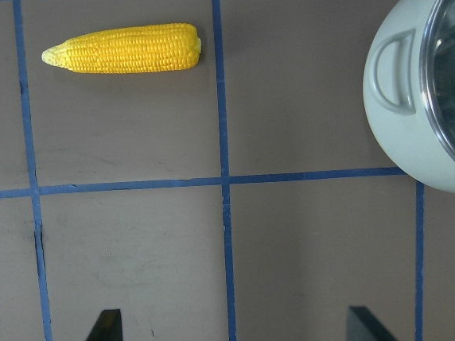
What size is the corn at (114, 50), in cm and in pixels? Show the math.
Actual size ≈ 18.9 cm
Edges: (41, 57), (201, 44)
Size in the image = √((201 - 41)² + (57 - 44)²) = 161 px
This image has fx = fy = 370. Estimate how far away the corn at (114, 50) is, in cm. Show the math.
Distance = focal length × actual size / size in the image = 370 × 18.9 / 161 = 43.4 cm
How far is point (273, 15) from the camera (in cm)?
44.1
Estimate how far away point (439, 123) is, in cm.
31.5
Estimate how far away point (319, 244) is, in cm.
46.6
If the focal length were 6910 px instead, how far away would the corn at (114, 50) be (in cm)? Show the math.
Distance = focal length × actual size / size in the image = 6910 × 18.9 / 161 = 811.2 cm
